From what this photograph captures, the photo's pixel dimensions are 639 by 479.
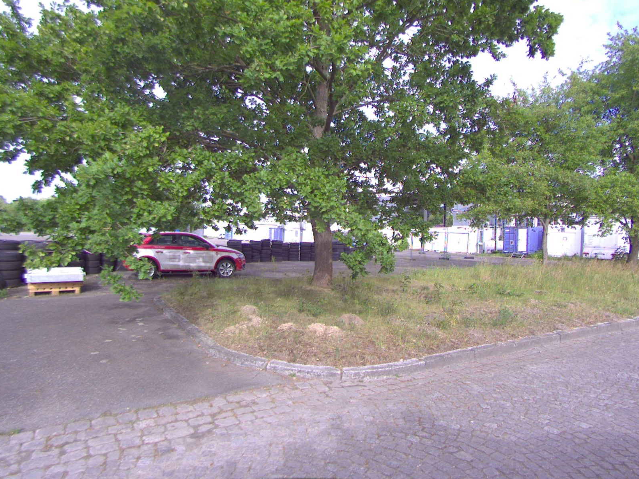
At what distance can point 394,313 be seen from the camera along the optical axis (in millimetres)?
6590

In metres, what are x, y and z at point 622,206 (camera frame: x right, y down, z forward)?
(12.60, -1.30, 16.83)

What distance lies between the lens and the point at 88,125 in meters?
4.38

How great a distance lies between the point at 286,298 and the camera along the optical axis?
7444 mm

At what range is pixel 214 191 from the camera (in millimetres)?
4854

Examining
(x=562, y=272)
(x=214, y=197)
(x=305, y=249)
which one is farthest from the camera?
(x=305, y=249)

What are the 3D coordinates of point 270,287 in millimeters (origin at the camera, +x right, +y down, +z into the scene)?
(-1026, 970, 8181)

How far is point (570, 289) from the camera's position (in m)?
10.0

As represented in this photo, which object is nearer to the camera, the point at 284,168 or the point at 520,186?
the point at 284,168

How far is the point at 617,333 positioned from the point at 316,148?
6042 millimetres

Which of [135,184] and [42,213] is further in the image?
[42,213]

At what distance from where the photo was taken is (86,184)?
344 cm

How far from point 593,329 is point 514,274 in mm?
4025

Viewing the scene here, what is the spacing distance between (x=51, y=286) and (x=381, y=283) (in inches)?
318

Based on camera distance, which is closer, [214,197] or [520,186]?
[214,197]

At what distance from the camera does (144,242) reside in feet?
39.3

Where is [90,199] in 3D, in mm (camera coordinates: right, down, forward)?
(-2449, -407, 4131)

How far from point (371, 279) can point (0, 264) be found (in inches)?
373

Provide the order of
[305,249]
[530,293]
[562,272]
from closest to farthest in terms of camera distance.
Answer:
[530,293] < [562,272] < [305,249]

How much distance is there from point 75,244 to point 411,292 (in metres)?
6.75

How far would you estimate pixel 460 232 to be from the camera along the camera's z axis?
143 feet

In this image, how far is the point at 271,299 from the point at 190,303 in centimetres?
149

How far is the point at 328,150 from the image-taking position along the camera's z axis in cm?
632
